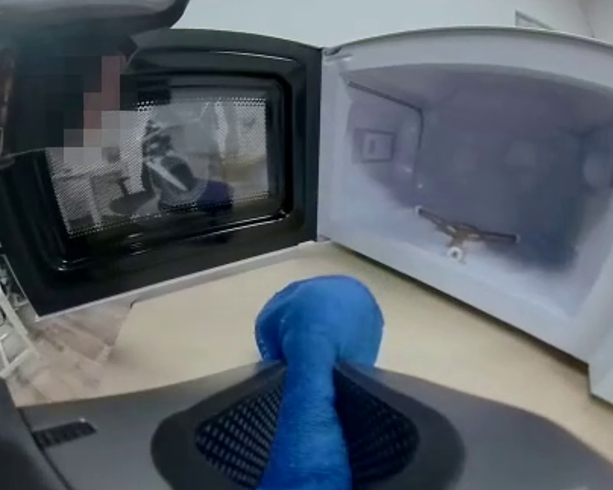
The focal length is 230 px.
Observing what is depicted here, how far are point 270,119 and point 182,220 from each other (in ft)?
0.461

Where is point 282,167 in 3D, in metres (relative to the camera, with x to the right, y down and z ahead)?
(-0.027, -0.088, 0.253)

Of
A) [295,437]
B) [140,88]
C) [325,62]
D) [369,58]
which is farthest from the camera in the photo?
[325,62]

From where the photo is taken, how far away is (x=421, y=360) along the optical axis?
0.158m

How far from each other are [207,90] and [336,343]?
231mm

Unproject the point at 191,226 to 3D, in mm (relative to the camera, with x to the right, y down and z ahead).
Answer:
(-119, -19, 225)

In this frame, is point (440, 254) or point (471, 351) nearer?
point (471, 351)

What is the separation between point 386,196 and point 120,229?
367mm

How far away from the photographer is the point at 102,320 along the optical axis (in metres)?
0.180

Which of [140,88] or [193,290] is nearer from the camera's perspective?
[140,88]

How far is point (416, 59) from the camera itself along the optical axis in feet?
0.514

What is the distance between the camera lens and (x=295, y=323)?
0.105m

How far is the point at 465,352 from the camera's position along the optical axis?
159 millimetres

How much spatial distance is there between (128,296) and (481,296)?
13.74 inches

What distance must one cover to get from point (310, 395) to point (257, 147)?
0.753 ft

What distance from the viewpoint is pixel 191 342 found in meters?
0.173

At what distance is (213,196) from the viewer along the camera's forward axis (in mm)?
228

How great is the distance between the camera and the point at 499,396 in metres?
0.119

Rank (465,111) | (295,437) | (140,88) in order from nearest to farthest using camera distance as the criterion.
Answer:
(295,437)
(140,88)
(465,111)

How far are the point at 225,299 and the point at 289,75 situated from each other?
237mm

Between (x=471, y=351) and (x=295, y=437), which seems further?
(x=471, y=351)

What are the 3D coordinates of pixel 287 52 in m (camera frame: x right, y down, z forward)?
(-0.020, -0.192, 0.190)

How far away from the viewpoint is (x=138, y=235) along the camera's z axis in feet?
0.647
